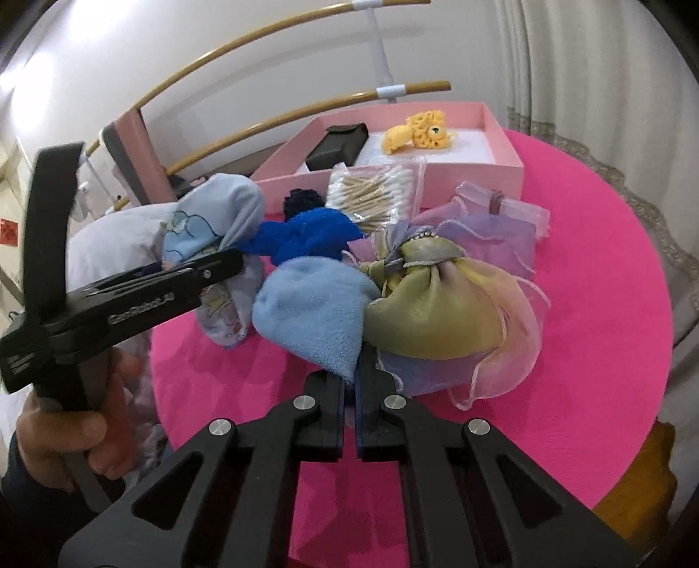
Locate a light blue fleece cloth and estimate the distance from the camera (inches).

(310, 314), 4.0 in

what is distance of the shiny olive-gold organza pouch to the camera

4.0 in

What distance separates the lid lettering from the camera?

I can't tell, because I don't see any lid lettering.

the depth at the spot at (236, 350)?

7.5 in

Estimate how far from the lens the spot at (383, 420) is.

2.9 in

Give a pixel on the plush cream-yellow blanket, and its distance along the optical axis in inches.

I don't see the plush cream-yellow blanket anywhere in the frame.

